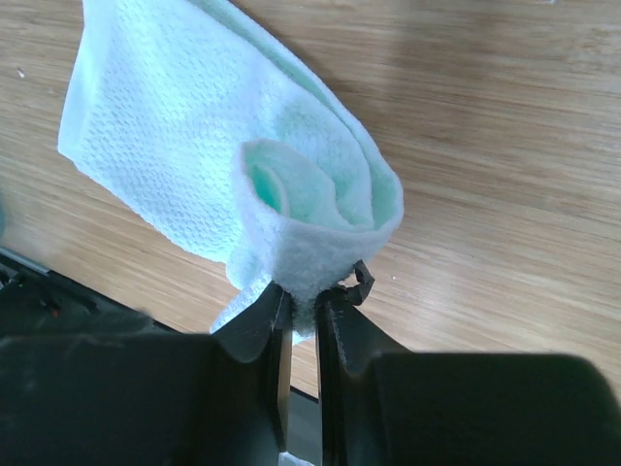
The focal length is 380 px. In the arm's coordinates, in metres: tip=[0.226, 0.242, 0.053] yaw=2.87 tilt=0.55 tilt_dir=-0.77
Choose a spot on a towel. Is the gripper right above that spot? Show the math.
Towel: at (195, 116)
Going straight down, the gripper lands at: (345, 228)
Offset right in the image ~ -0.071 m
Offset up in the image ~ 0.043 m
Image right, in the arm's axes = (cos(yaw), sin(yaw)) = (cos(2.87), sin(2.87)) = (-0.963, 0.268)
Image up, in the arm's axes = (-sin(yaw), cos(yaw)) = (-0.268, -0.963)
Move = offset right * image right + offset up * image up = -0.071 * (-0.963, 0.268) + 0.043 * (-0.268, -0.963) = (0.057, -0.060) m
New position = tip + move = (0.226, 0.242) + (0.057, -0.060) = (0.283, 0.182) m
Length of the move = sqrt(0.057**2 + (-0.060)**2) = 0.083 m
Lined up (within 0.02 m)? 0.083 >= 0.02, so no
